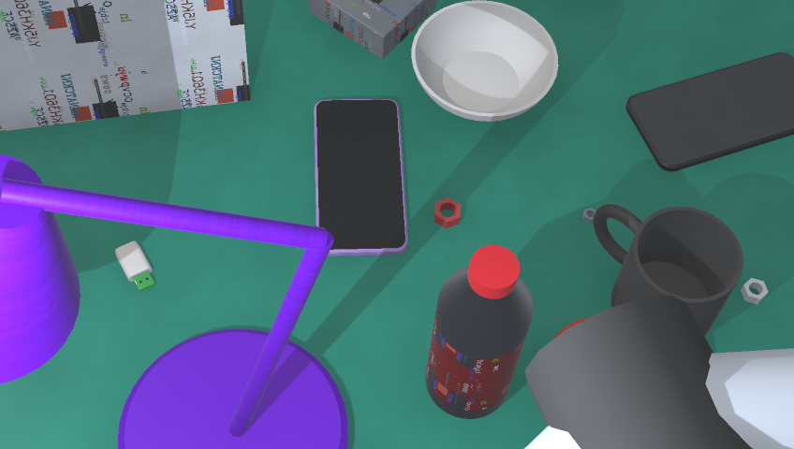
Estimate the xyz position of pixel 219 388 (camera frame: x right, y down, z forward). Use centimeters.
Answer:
(-12.1, 11.2, 85.4)

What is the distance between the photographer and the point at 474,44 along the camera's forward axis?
1.036m

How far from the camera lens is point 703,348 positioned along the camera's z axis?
51.3 cm

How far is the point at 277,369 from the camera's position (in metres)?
0.864

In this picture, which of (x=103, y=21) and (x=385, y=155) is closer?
(x=103, y=21)

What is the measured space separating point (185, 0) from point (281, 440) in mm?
316

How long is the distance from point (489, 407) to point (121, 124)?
369 millimetres

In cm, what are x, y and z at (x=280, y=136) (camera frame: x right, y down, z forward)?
(-9.2, -7.0, 98.7)

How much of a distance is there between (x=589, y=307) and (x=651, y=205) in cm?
10.6

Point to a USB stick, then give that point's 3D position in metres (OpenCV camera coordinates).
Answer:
(135, 266), at (-0.190, 0.030, 0.910)

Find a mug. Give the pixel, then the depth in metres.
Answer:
(674, 258), 0.933 metres

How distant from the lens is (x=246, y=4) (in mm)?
1055

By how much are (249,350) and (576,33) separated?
40.2 centimetres

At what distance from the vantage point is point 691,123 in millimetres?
1004

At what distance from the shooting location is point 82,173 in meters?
0.960

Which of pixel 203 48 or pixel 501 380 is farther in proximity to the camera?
pixel 203 48

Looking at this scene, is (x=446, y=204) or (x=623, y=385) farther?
(x=446, y=204)

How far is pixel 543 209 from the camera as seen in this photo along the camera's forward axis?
964 mm

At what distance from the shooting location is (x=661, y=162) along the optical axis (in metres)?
0.984
